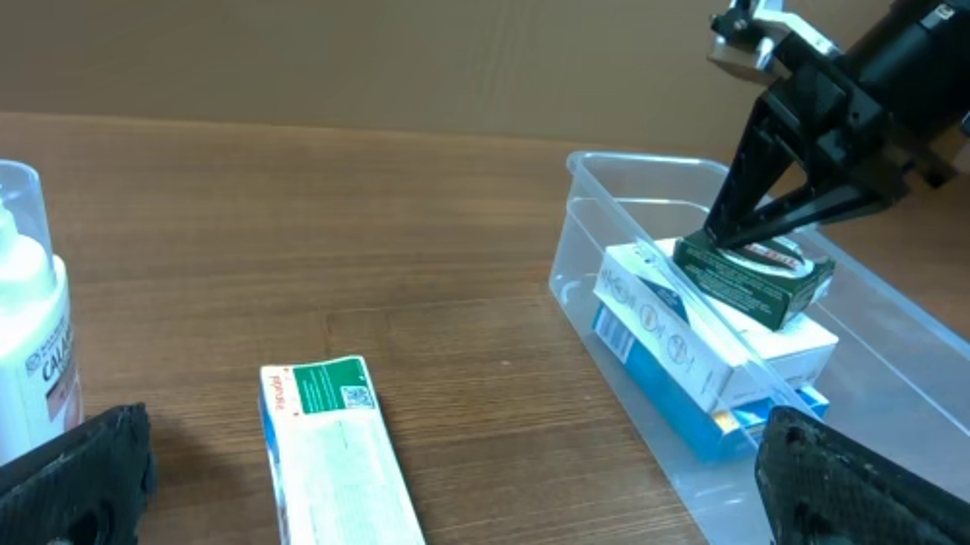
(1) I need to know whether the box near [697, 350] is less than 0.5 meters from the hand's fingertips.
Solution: Yes
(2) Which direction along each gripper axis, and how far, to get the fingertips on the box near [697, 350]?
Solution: Right by 0.122 meters, down by 0.131 meters, forward by 0.187 meters
